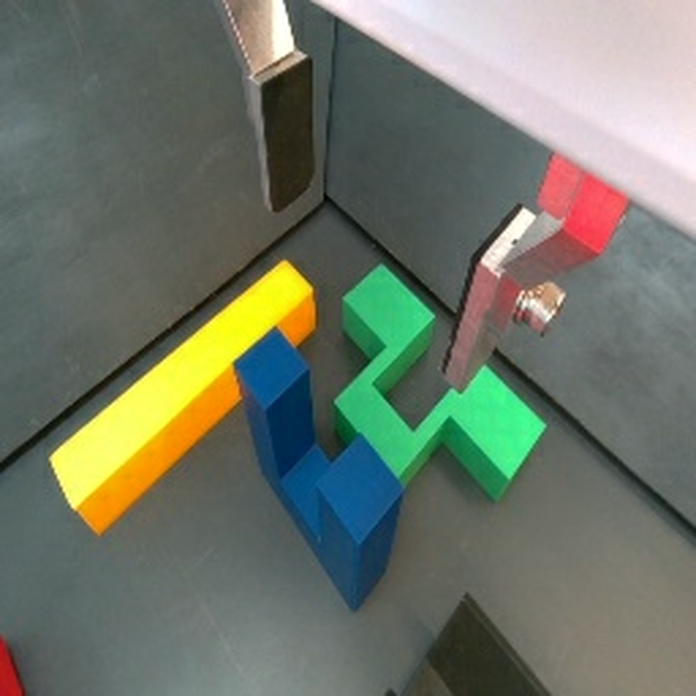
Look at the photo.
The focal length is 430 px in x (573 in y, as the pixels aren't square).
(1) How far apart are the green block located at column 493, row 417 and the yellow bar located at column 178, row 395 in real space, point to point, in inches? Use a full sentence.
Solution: From the green block located at column 493, row 417 to the yellow bar located at column 178, row 395 it is 8.6 in.
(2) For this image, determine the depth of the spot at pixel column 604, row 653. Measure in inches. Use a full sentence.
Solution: From where the picture was taken, the spot at pixel column 604, row 653 is about 10.0 in away.
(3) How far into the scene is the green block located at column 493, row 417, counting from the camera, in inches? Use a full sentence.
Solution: By my estimate, the green block located at column 493, row 417 is 11.6 in from the camera.
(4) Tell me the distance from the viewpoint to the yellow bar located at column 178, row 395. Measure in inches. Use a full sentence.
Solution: The estimated depth of the yellow bar located at column 178, row 395 from the camera is 11.6 in.
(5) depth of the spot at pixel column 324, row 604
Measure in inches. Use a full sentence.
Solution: The range from the camera to the spot at pixel column 324, row 604 is 10.5 in.
